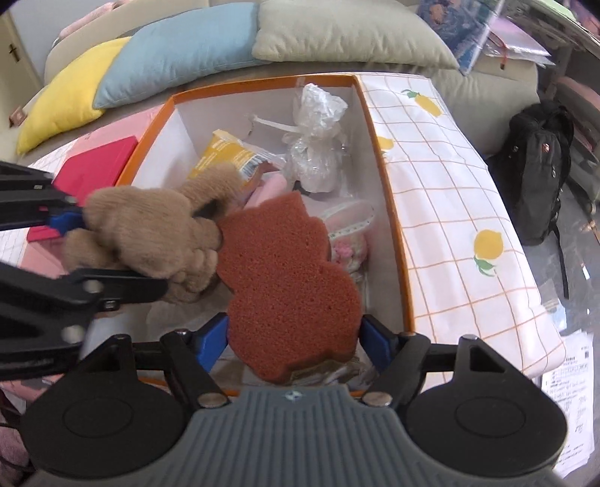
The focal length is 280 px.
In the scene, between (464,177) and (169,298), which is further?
(464,177)

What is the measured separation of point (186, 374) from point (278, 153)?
1.078 ft

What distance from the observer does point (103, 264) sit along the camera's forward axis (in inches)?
4.34

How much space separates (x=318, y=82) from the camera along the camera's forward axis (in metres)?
0.263

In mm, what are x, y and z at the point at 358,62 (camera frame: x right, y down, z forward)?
(134, -417, 504)

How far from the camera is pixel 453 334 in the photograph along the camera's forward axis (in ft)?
0.744

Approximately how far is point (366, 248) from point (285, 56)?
1.533ft

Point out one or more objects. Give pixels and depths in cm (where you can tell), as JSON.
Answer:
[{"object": "clear plastic bag", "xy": [319, 150]}, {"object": "lemon-print cloth", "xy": [450, 180], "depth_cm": 32.1}, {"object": "orange-rimmed box", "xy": [386, 210], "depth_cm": 17.7}, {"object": "reddish-brown sponge", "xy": [285, 277], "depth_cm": 13.4}]

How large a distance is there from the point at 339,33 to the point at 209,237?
0.533m

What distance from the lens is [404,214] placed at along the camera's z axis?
295 millimetres

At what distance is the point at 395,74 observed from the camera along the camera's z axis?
47.9cm

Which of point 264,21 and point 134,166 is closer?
point 134,166

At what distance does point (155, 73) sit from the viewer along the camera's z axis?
470mm

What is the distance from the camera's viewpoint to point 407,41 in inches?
17.04

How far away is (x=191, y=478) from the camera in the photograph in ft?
0.107

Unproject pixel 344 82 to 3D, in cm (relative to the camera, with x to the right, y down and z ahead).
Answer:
(5.1, -18.4, 26.0)

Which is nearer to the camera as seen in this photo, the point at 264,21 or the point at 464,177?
the point at 464,177

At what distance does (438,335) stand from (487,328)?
58mm
